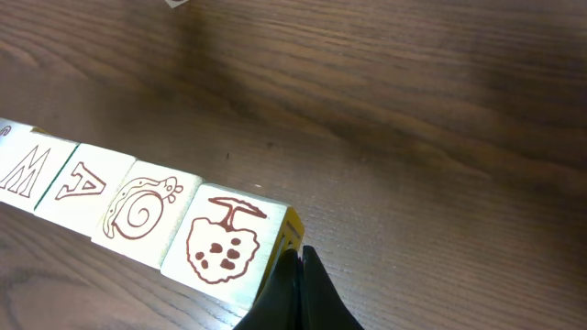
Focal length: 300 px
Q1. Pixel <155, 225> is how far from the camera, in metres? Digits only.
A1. 0.095

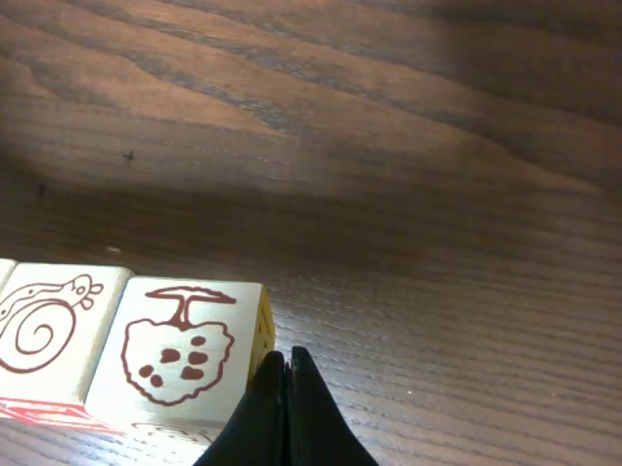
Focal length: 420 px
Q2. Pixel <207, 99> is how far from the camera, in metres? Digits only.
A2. 0.151

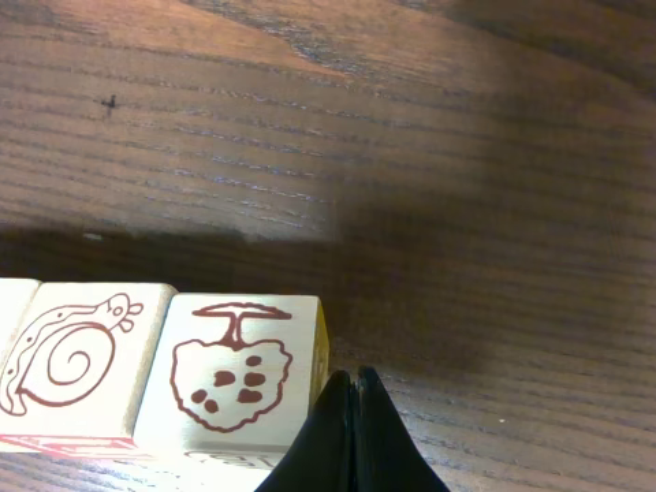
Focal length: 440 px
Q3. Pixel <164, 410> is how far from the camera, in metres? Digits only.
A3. 0.084

